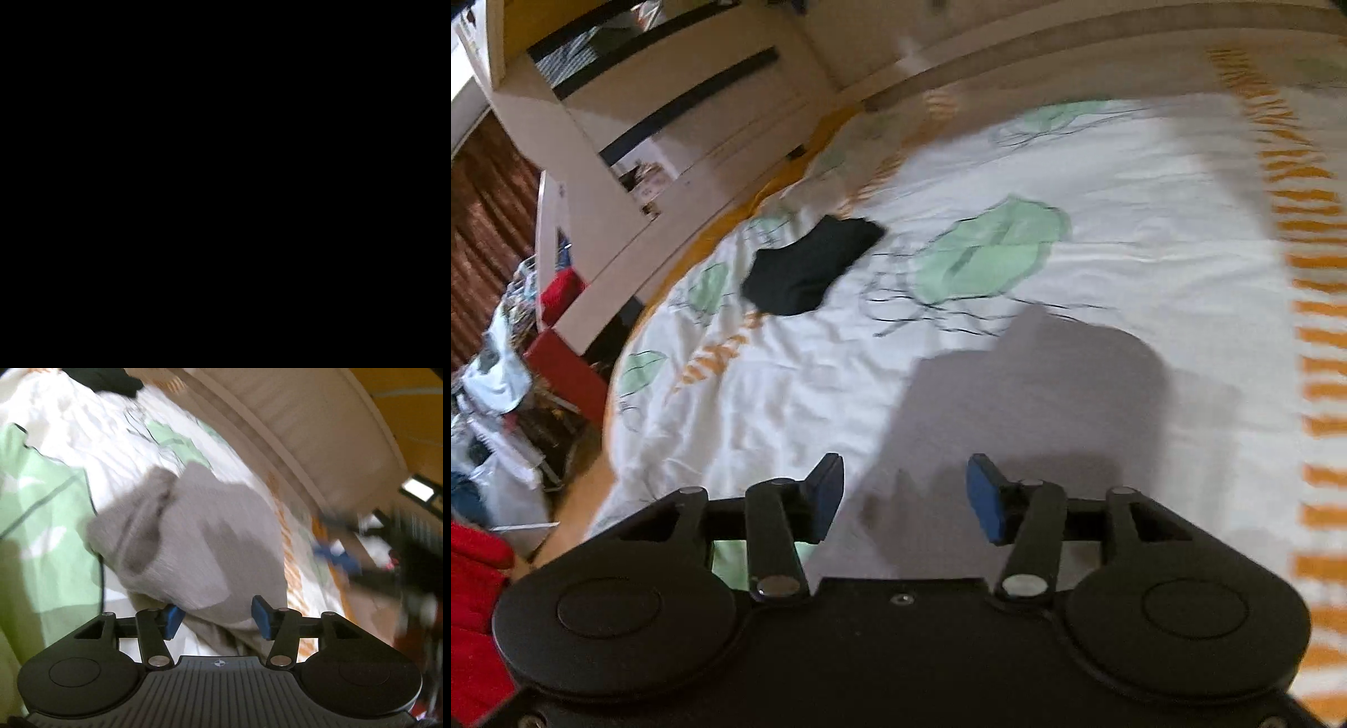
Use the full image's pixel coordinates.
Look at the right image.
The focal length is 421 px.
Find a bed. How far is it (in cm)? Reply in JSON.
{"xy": [1151, 185], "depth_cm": 43.1}
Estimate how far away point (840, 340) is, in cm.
54.2
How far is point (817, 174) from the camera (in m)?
1.05
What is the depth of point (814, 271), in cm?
67.0
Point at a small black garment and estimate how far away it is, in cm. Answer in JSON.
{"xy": [809, 266], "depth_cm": 68.0}
